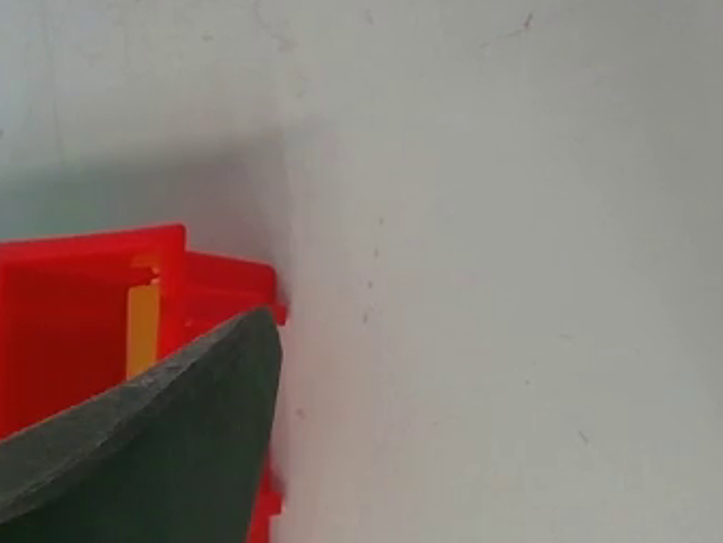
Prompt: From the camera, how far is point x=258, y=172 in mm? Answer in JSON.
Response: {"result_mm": 492}

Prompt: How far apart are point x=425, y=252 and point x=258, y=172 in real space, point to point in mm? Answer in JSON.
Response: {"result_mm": 111}

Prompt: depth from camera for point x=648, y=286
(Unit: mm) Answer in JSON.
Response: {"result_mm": 368}

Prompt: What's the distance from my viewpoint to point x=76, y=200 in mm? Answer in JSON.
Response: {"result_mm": 565}

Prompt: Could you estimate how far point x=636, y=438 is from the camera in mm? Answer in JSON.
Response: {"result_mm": 365}

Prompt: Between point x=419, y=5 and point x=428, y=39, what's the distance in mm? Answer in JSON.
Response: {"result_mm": 19}

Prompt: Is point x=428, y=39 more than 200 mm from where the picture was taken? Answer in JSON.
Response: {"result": true}

